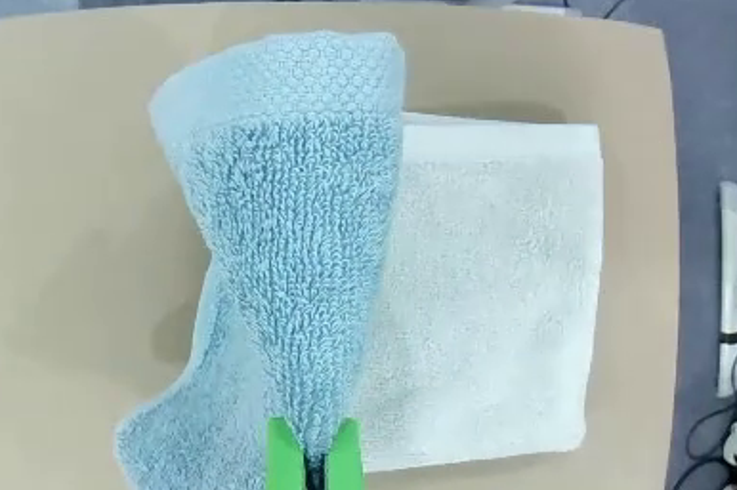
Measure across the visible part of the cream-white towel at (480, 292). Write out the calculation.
Real size ~ 17.8 cm
Opposite edges: (464, 460), (497, 122)
Size in the image = sqrt((497 - 464)**2 + (460 - 122)**2) = 340 px
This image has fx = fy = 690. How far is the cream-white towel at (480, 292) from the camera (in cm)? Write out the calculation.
Distance from the camera = focal length * real size / size in the image = 690 * 17.8 / 340 = 36.1 cm
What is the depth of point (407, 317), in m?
0.345
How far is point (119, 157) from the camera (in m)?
0.334
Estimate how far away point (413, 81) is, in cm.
35.2
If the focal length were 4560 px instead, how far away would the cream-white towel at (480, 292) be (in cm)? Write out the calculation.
Distance from the camera = focal length * real size / size in the image = 4560 * 17.8 / 340 = 238.7 cm
